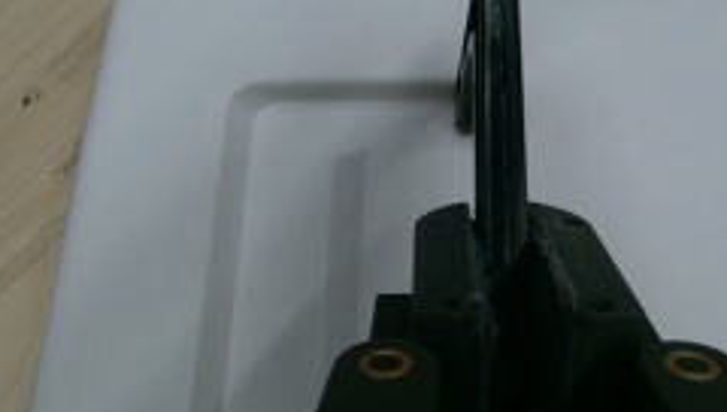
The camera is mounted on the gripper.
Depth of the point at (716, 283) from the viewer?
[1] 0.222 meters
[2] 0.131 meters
2
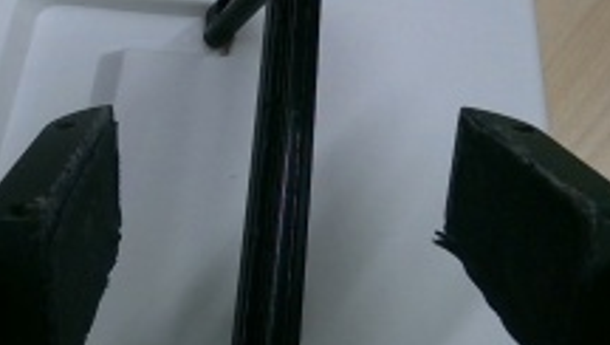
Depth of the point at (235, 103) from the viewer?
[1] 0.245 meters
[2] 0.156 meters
2
